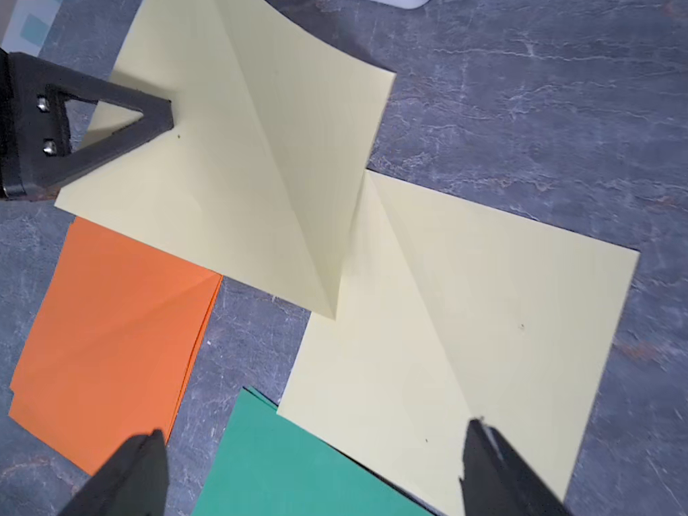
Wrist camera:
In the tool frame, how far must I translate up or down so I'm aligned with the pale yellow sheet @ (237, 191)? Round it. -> down: 0.02 metres
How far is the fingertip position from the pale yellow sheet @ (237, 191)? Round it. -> 0.19 metres
